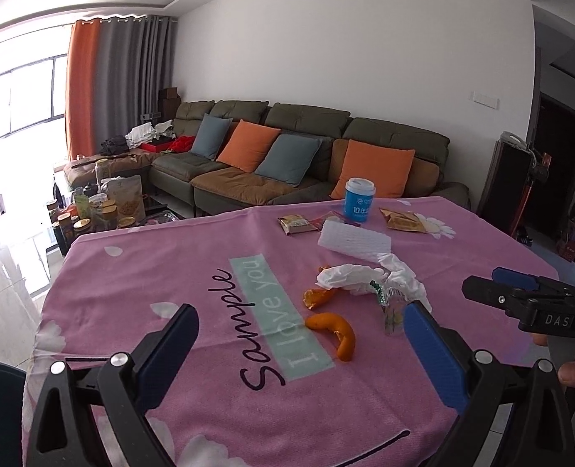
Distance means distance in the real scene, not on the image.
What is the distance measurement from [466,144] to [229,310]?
176.4 cm

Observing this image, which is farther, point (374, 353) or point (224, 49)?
point (224, 49)

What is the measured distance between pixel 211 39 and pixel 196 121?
3.742ft

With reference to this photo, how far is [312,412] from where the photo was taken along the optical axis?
167mm

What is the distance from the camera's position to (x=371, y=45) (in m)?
1.415

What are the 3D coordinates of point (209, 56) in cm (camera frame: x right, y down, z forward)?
(-96.7, -210.9, 240.7)

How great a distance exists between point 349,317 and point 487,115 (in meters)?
1.743

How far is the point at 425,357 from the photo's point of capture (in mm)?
81

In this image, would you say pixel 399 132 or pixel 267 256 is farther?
pixel 399 132

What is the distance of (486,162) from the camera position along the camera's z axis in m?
1.262

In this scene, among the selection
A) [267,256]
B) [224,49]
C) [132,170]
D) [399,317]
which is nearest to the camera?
[399,317]

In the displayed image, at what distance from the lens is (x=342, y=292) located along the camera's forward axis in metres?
0.302

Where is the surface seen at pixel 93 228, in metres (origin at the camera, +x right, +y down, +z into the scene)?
(-0.791, -0.017, 0.813)

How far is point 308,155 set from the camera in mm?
1595

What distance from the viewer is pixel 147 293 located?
10.38 inches

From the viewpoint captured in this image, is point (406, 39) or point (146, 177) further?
point (146, 177)

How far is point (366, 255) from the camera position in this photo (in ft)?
1.170

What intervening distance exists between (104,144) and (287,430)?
121.96 inches

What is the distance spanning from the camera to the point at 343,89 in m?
1.682

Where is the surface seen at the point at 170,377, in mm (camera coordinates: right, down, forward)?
(-44, 53, 75)

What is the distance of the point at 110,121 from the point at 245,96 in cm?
200.1

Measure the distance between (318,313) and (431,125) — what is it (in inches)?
66.28

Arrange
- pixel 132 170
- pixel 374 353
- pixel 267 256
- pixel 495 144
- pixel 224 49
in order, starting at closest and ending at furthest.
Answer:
pixel 374 353
pixel 267 256
pixel 495 144
pixel 132 170
pixel 224 49
